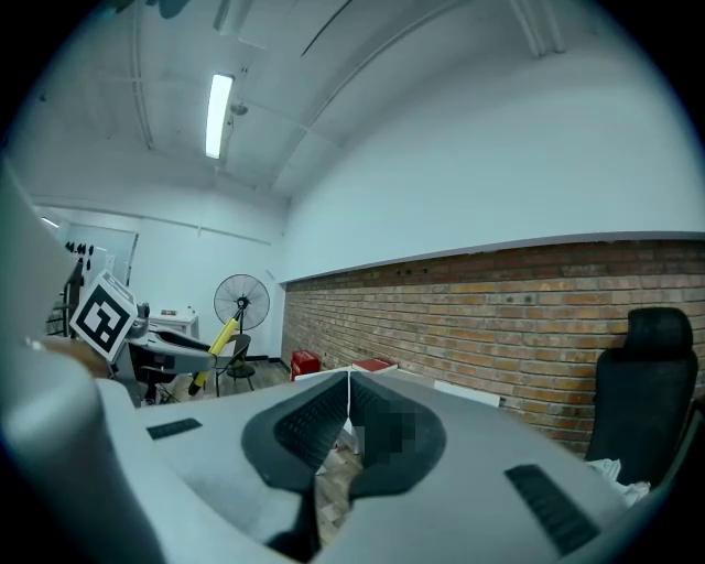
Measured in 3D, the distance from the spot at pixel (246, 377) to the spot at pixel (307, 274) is 5.1 ft.
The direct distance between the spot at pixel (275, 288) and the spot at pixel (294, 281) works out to 2.0 ft.
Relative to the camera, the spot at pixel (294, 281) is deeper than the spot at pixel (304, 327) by 1.1 ft.
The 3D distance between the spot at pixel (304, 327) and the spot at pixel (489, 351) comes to 6.1 ft.
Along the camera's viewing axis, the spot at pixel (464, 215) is 2.2 ft out.
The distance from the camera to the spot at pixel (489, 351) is 2.0 ft.
